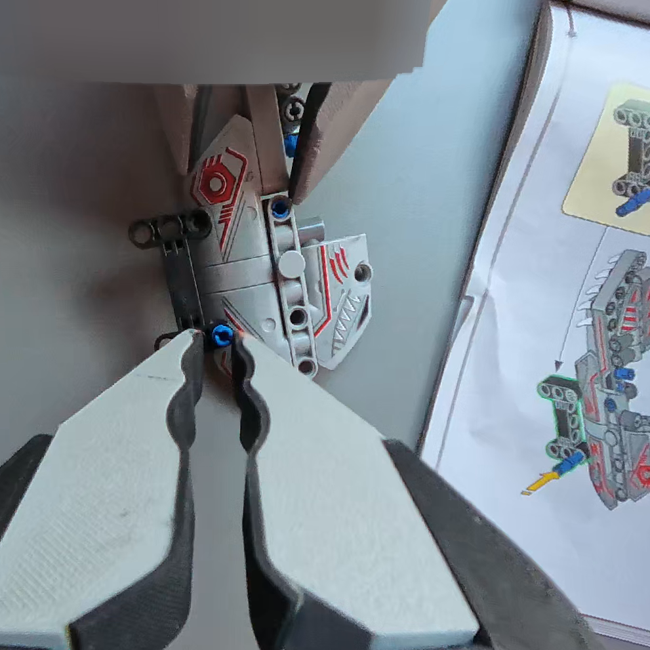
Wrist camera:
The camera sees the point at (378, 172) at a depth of 188 millimetres.
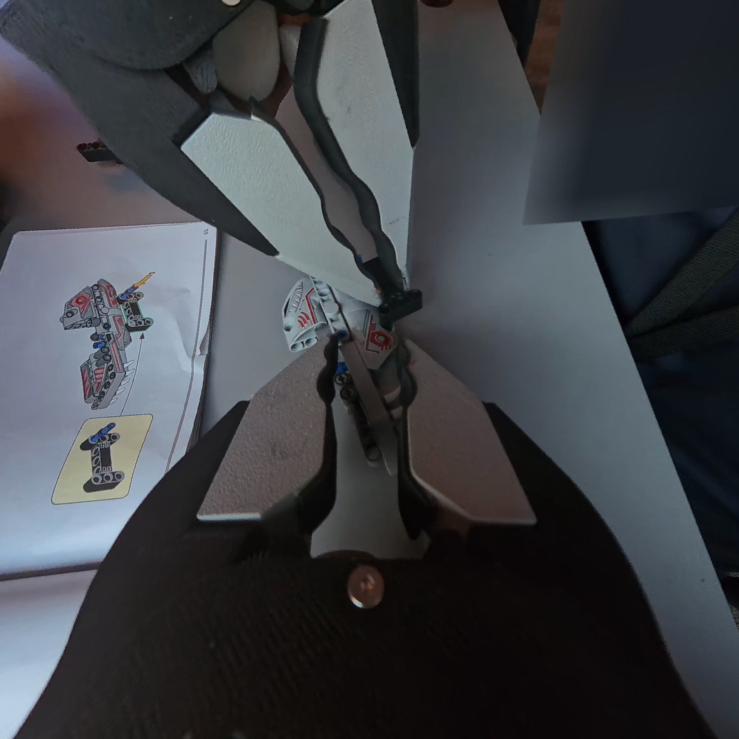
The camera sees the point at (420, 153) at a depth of 233 millimetres.
